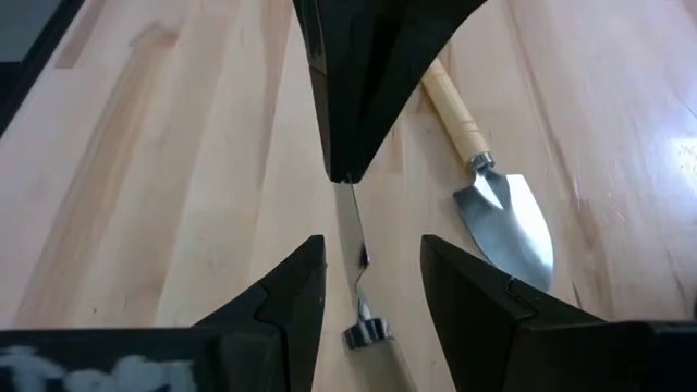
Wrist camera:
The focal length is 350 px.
The point at (x=490, y=71) — depth? Reply in plain English.
Answer: 26.2 cm from the camera.
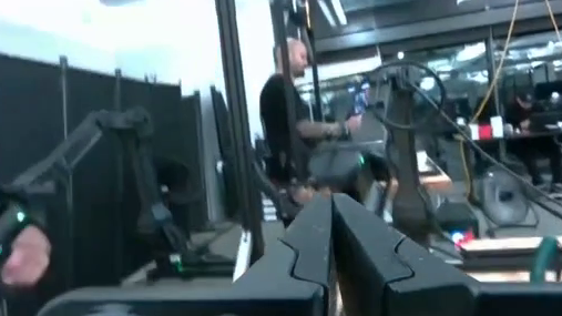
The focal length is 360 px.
The point at (x=493, y=30) — depth? Reply in plain English.
Answer: 398.8 cm from the camera.
